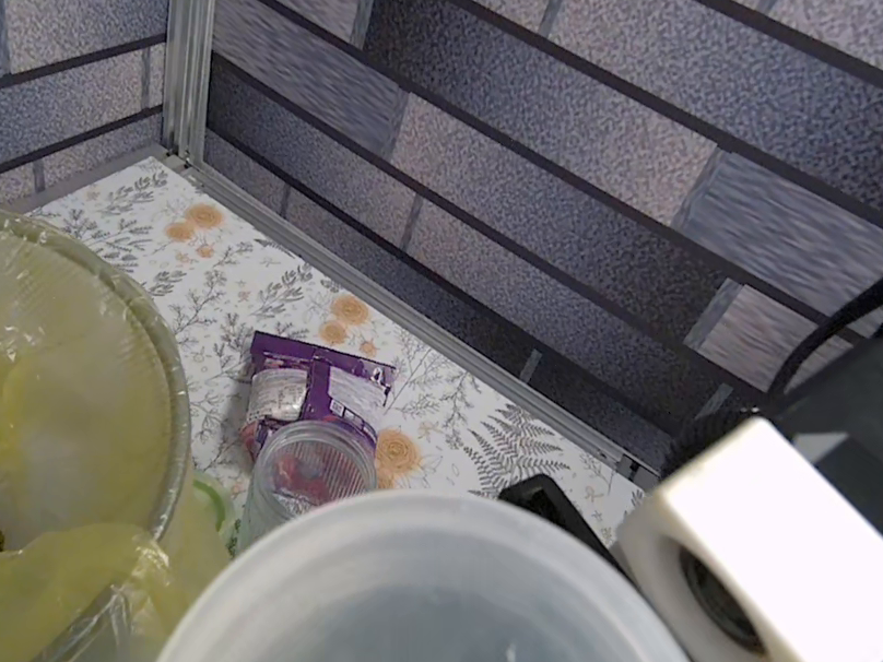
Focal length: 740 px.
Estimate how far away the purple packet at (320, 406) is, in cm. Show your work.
Actual span: about 11.3 cm
Opposite edges: (250, 391), (378, 420)
Span in the image = sqrt((378 - 250)^2 + (420 - 391)^2) = 131 px
Distance = focal length * actual span / span in the image = 740 * 11.3 / 131 = 63.8 cm
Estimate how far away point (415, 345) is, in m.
0.757
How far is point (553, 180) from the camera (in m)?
0.702
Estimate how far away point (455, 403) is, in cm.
71.6
